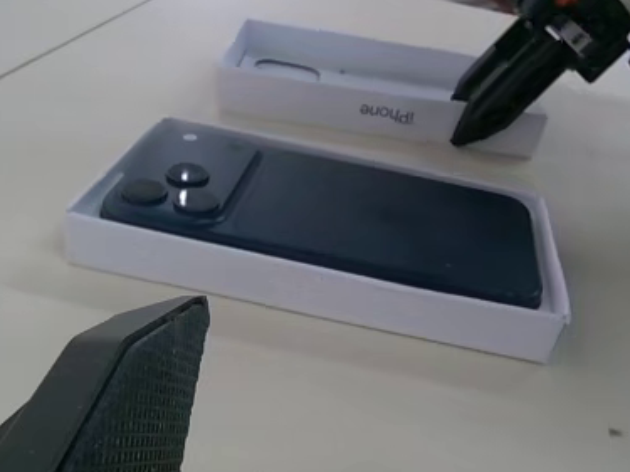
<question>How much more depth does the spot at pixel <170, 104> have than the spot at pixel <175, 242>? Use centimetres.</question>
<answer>approximately 15.4 cm</answer>
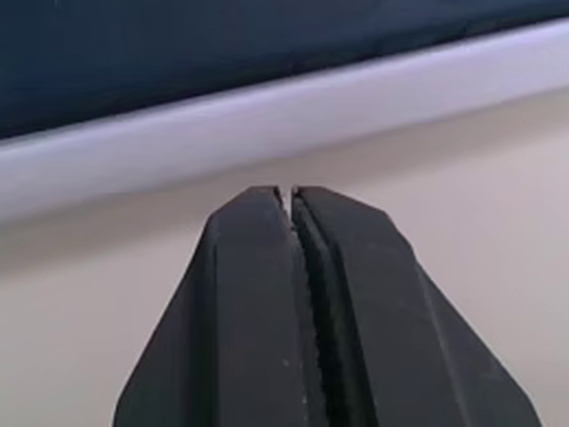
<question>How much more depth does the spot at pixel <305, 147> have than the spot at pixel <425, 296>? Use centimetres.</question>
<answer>approximately 8.7 cm</answer>
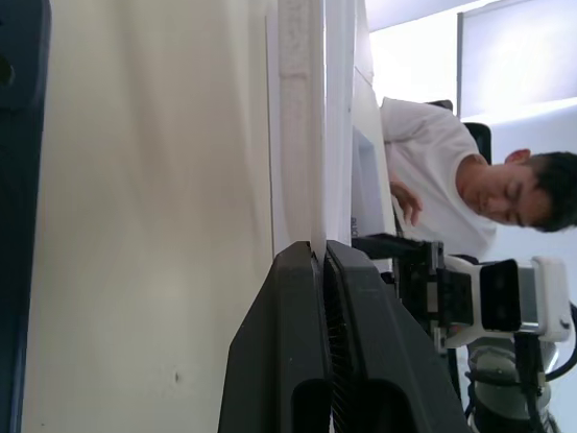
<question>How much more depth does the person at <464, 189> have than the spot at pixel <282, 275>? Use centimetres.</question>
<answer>approximately 87.9 cm</answer>
